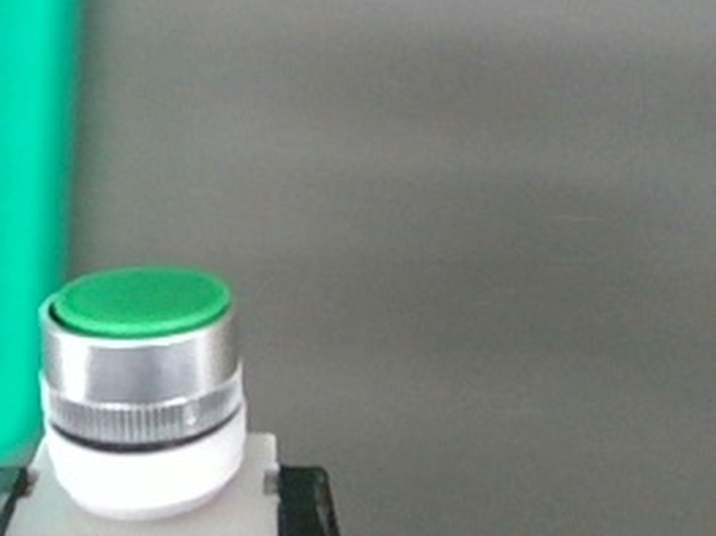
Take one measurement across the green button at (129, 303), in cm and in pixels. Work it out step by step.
Real size ~ 2.6 cm
Endpoints: (53, 303), (230, 303)
Size in pixels = 230 - 53 = 177 px
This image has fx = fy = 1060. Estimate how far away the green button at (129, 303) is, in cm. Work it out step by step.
Depth = focal length * real size / size in pixels = 1060 * 2.6 / 177 = 15.6 cm
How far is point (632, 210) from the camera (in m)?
0.400
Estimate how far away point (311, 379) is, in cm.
43.0
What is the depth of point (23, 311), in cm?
39.5
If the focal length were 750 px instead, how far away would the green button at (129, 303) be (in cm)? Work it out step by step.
Depth = focal length * real size / size in pixels = 750 * 2.6 / 177 = 11.0 cm
